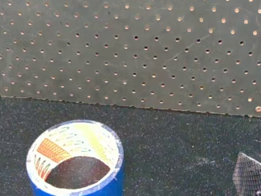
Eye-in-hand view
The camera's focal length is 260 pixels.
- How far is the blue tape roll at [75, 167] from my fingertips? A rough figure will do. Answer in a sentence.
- The blue tape roll at [75, 167] is located 21 cm from the end effector's fingertips.
